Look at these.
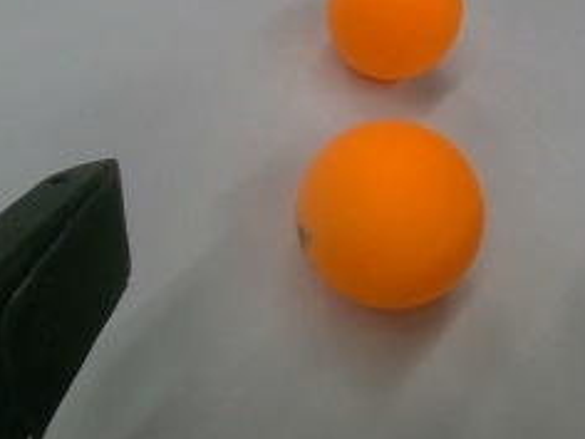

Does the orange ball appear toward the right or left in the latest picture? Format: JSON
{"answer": "right"}
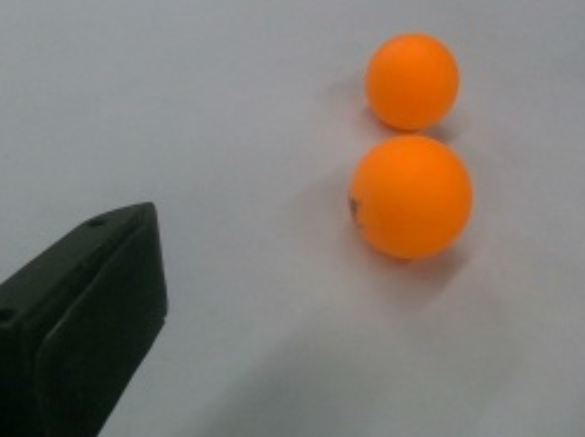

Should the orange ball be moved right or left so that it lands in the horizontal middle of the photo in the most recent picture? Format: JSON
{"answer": "left"}
